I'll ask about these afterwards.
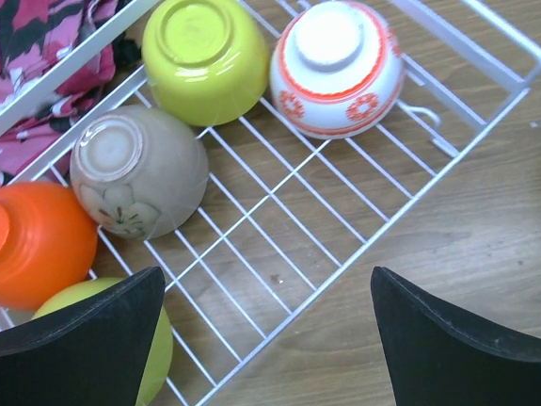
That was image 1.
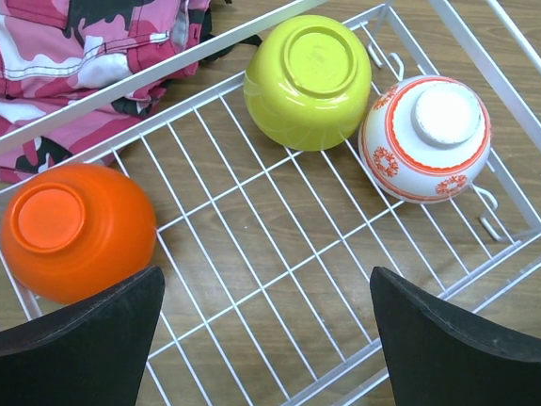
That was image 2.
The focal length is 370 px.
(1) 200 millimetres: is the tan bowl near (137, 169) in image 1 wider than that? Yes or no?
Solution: No.
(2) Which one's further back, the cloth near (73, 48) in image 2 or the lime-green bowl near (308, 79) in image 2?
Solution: The cloth.
